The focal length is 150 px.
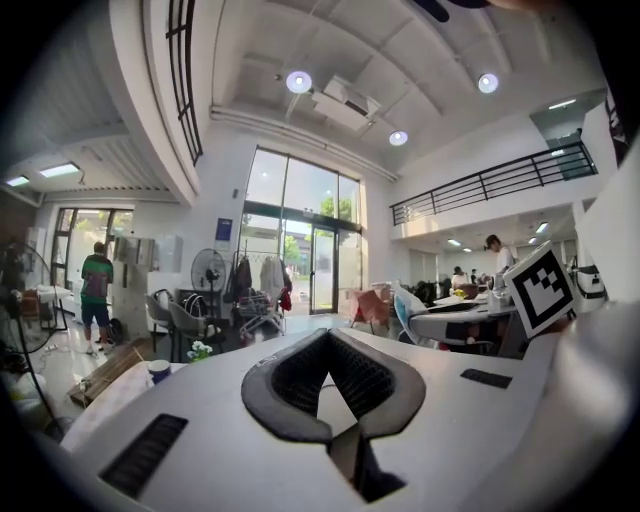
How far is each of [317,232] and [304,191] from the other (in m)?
1.230

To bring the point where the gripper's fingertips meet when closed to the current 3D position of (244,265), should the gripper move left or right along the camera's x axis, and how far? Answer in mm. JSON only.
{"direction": "left", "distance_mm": 1519}

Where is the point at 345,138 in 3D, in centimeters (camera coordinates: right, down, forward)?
(71.0, -397.5, 436.4)

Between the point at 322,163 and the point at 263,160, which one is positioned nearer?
the point at 263,160

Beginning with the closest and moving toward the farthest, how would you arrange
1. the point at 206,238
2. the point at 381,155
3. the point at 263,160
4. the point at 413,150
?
the point at 206,238
the point at 263,160
the point at 413,150
the point at 381,155

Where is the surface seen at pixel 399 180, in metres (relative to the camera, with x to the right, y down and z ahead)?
(2.794, -2.806, 4.983)

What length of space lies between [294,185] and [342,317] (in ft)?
12.393

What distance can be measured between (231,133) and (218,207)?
209.3 centimetres

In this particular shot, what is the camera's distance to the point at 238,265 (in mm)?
2863

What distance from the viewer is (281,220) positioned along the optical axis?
11.983 feet

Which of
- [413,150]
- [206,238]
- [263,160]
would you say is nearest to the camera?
[206,238]

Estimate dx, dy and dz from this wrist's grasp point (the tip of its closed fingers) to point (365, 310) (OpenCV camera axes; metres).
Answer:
(0.768, 0.990, 2.616)

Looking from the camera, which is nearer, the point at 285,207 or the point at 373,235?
the point at 285,207

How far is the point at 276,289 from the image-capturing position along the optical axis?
279.5 centimetres

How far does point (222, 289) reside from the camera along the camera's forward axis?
265.6 cm

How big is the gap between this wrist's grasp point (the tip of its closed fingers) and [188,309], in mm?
1783

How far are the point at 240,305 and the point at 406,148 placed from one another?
682.4 cm

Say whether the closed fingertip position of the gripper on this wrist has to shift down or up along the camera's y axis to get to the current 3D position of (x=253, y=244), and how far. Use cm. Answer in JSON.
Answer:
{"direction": "up", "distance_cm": 30.8}

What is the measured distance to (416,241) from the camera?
16.566 feet

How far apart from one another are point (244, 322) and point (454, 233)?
230.67 inches

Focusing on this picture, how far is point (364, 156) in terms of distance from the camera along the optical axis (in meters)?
4.679

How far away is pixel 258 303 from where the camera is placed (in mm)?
2212

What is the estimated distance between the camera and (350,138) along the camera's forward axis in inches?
176.09

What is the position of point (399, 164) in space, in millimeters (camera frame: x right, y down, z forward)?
(2809, -3423, 4847)

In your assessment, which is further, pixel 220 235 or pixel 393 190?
pixel 393 190

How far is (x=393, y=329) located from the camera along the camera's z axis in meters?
2.809

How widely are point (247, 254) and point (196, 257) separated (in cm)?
106.6
